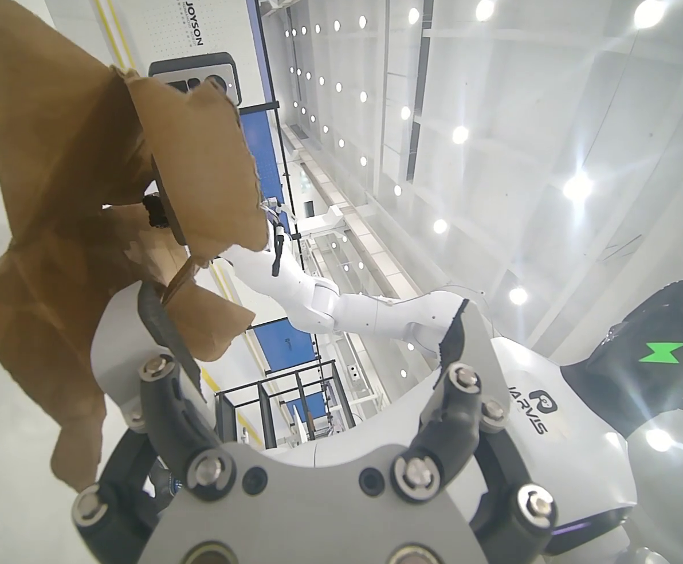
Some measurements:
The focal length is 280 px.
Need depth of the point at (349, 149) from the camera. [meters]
6.871
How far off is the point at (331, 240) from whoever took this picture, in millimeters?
7312
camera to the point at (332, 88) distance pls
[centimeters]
663.9
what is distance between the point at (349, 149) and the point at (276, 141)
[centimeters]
458.4
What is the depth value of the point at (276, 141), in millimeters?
2767
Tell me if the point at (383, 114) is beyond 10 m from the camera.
Nope
